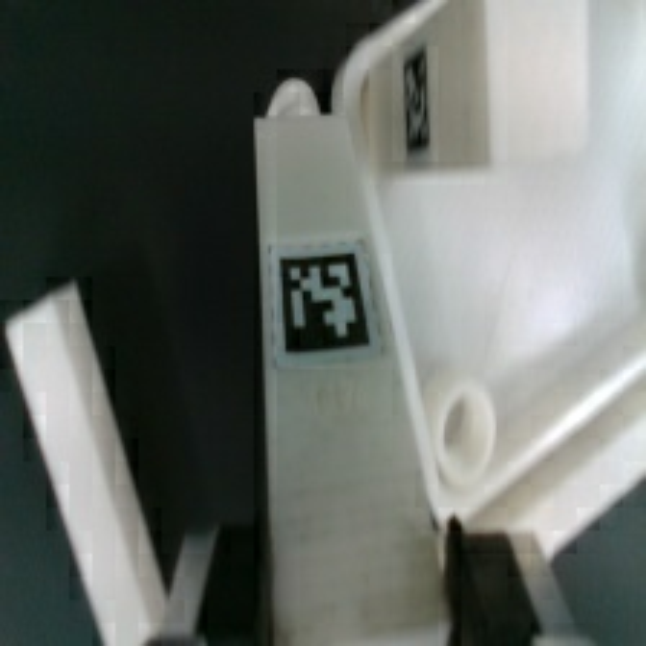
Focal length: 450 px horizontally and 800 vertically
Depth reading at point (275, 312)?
9.7 cm from the camera.
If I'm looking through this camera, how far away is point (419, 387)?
Maybe 26.1 cm.
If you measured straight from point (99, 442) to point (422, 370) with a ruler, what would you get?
Best guess: 16.8 cm.
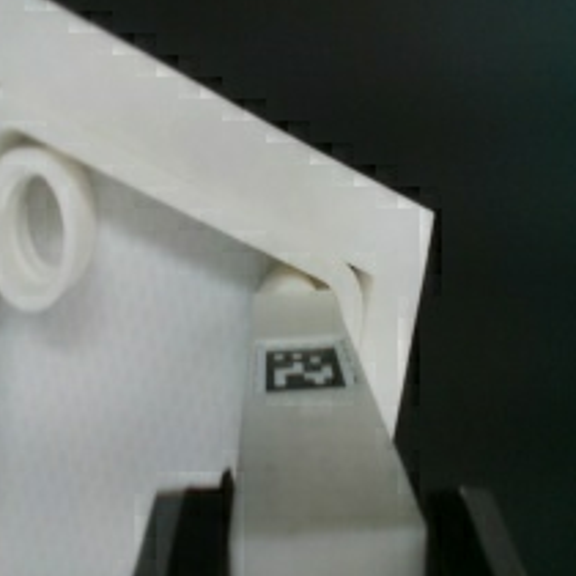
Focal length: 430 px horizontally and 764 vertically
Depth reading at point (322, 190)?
16.7 cm from the camera.
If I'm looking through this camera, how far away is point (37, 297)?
Maybe 16.5 cm.
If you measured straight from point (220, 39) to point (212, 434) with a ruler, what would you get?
Best guess: 10.0 cm.
